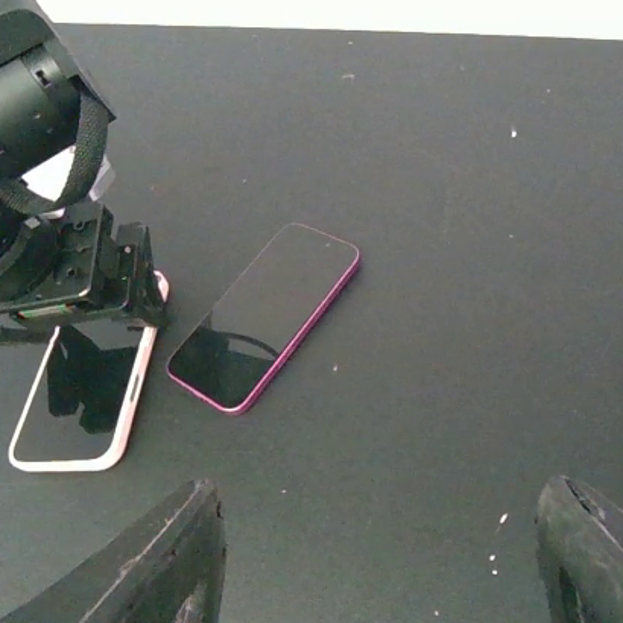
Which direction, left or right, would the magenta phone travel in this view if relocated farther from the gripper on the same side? left
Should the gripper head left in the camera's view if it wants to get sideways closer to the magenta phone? yes
